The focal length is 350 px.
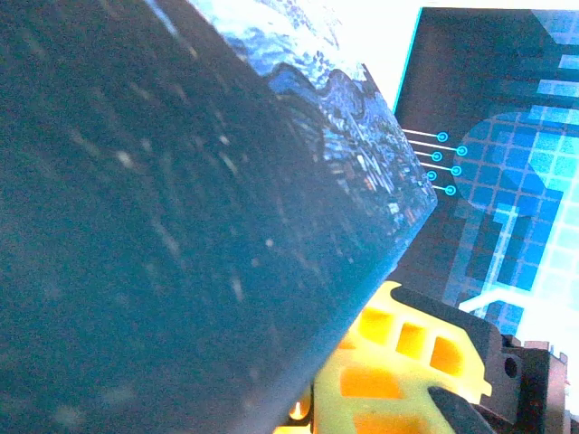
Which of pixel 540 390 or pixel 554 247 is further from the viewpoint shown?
pixel 554 247

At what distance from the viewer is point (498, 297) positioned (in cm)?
61.1

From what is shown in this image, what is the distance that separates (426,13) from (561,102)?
285 mm

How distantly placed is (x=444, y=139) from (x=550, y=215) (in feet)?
0.70

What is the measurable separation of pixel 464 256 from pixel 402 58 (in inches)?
14.35

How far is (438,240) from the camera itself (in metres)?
0.65

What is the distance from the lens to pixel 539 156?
23.01 inches

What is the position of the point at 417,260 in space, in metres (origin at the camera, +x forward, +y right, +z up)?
(0.669, 0.244, -0.084)

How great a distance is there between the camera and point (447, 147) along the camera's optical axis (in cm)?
64.6

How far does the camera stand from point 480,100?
62.1 cm

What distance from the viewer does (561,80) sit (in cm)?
57.0

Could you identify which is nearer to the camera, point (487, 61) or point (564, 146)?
point (564, 146)

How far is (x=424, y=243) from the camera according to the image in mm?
663

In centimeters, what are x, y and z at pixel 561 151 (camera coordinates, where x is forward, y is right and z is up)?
(57.2, 44.7, 10.7)

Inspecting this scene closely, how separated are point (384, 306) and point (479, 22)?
70.3cm

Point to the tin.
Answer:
(181, 226)

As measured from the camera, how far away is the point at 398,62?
0.58 meters
